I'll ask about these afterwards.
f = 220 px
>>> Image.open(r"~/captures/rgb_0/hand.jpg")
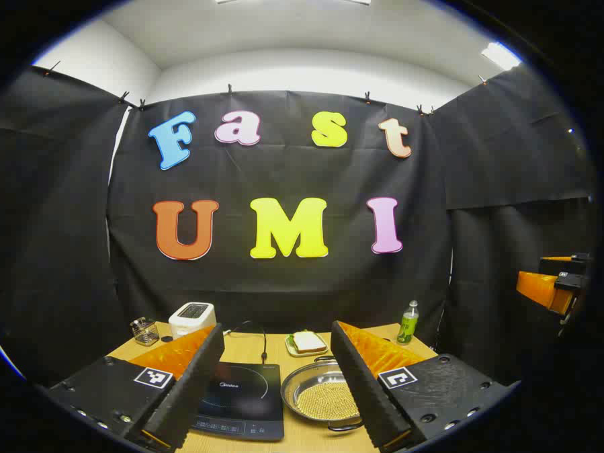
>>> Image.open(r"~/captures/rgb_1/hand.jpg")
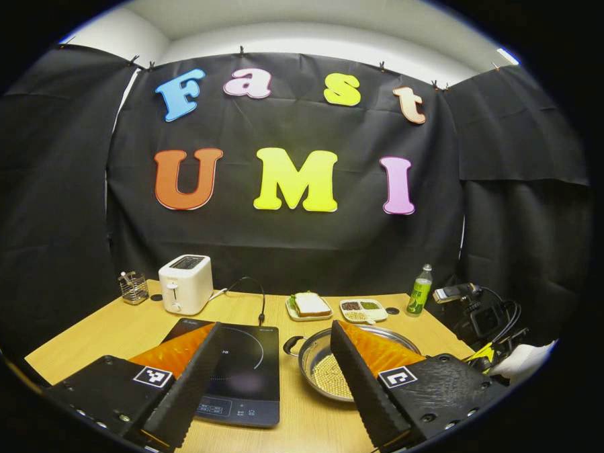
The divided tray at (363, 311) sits 60.4 centimeters from the camera.
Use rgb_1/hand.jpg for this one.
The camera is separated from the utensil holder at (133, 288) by 46.8 centimeters.
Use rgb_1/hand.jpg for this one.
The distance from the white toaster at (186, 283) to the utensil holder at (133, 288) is 19.7 centimeters.
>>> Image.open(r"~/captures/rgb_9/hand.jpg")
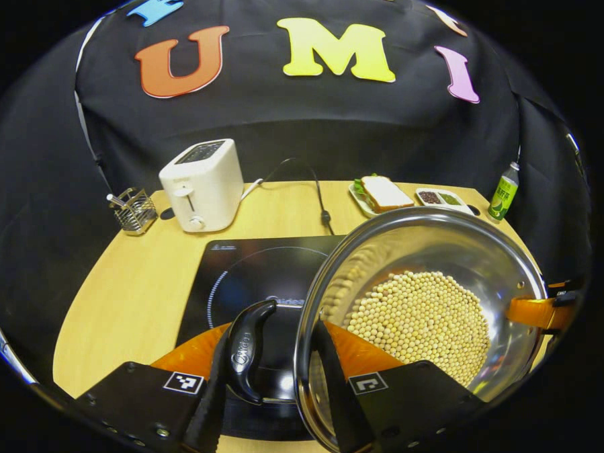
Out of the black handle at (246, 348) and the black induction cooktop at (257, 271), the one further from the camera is the black induction cooktop.
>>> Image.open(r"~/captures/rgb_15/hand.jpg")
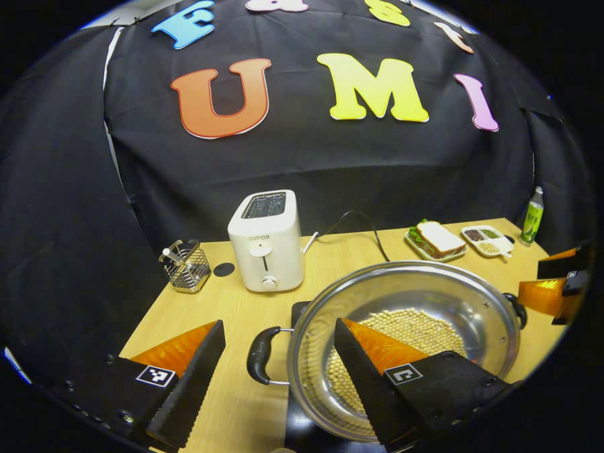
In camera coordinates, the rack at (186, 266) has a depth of 34.8 centimeters.
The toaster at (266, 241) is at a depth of 32.0 centimeters.
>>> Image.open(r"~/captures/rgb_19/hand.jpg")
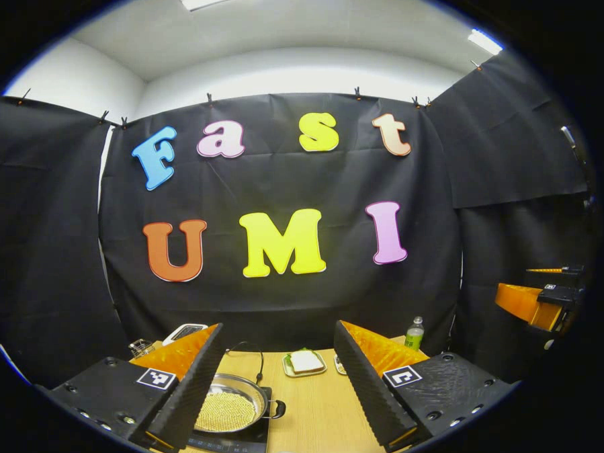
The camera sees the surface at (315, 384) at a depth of 48.5 centimeters.
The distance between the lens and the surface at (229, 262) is 77.4 centimeters.
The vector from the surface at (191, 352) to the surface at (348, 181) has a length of 85.6 centimeters.
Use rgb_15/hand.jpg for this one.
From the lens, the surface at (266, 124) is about 50.2 centimeters away.
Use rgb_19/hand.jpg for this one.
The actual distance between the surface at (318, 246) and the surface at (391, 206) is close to 36.4 centimeters.
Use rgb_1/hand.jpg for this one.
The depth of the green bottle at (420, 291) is 54.9 centimeters.
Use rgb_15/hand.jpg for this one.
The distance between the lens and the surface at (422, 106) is 47.7 centimeters.
